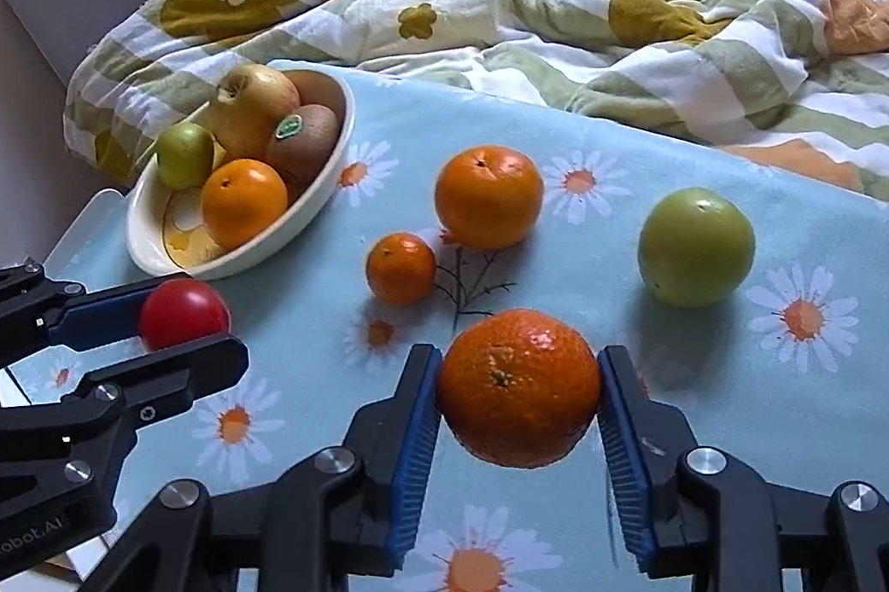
**Suppose two copies of the green apple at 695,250 slid sideways at the same speed in opposite directions. Which way, left or right, is the one that exits the photo last going? Answer in JSON.**
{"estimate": "left"}

**Which way should the wrist shift in the image, left or right, to go from hovering above the green apple to hovering above the tangerine at 520,377? Answer in JSON.**
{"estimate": "left"}

**Which direction should the tangerine at 520,377 be pushed, toward the camera or away from the camera, so it ends up the same distance from the lens as the green apple? Answer in JSON.**
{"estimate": "away from the camera"}

**Would the green apple lead if the tangerine at 520,377 and the green apple got reeled in toward the camera together? Answer in JSON.**
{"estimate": "no"}

